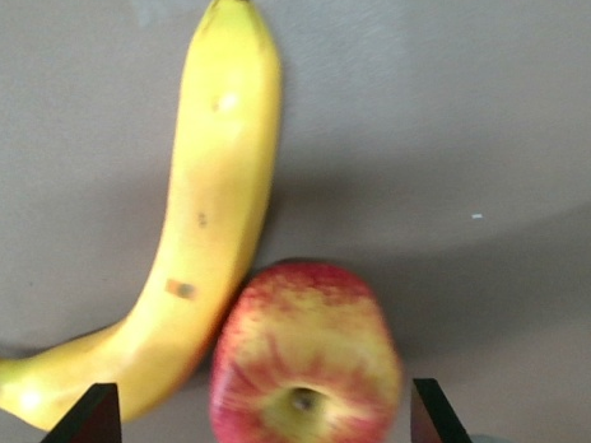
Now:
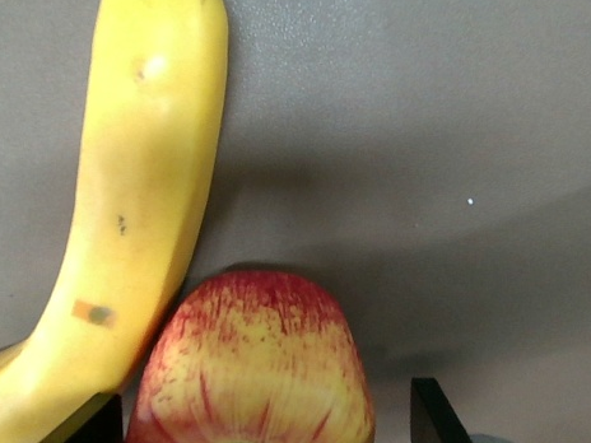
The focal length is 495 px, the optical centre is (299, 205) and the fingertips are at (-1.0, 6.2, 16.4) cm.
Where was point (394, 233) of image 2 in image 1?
[414, 238]
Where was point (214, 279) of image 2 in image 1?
[271, 268]
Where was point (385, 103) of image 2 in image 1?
[410, 135]
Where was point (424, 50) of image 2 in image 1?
[442, 94]
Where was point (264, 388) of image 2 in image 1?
[315, 342]
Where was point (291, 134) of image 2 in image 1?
[333, 155]
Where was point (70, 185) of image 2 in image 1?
[160, 191]
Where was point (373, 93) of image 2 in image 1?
[401, 126]
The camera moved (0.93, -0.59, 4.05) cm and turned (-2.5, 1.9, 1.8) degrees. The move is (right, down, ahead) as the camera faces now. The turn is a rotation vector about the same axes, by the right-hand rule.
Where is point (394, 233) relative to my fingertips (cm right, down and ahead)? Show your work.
Same point in image 1: (414, 238)
Lens distortion: small
With the camera's turn undone = (414, 238) rotated by (2.5, -1.9, -1.8) degrees = (397, 213)
Parallax in y = 213 − 233 = -20 px
Pixels from centre = 213 − 205 = 8 px
Depth = (focal length × move down − pixels from centre × move ahead) / parallax = (495 × (-0.59) − 8 × 4.05) / (-20) = (-292.05 − 32.4) / (-20) = -324.45 / (-20) = 16.2 cm
Right of the camera = (x − centre x) × depth / focal length = (394 − 299) × 16.2 / 495 = 3.1 cm
Down from the camera = (y − centre y) × depth / focal length = (233 − 205) × 16.2 / 495 = 0.9 cm
Offset = (right, down, depth) − fingertips = (3.1, 0.9, 16.2) − (-1.0, 6.2, 16.4) = (4.1, -5.3, -0.2) cm
Between the fingers? no
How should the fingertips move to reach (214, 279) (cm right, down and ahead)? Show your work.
Same point in image 1: (271, 268)
Lens distortion: small
With the camera's turn undone = (271, 268) rotated by (2.5, -1.9, -1.8) degrees = (256, 247)
Parallax in x = 256 − 214 = 42 px
Pixels from centre = 256 − 299 = -43 px
Depth = (focal length × move right − pixels from centre × move ahead) / parallax = (495 × 0.93 − (-43) × 4.05) / 42 = (460.35 − (-174.15)) / 42 = 634.5 / 42 = 15.1 cm
Right of the camera = (x − centre x) × depth / focal length = (214 − 299) × 15.1 / 495 = -2.6 cm
Down from the camera = (y − centre y) × depth / focal length = (279 − 205) × 15.1 / 495 = 2.3 cm
Offset = (right, down, depth) − fingertips = (-2.6, 2.3, 15.1) − (-1.0, 6.2, 16.4) = (-1.6, -3.9, -1.3) cm
Between the fingers? no
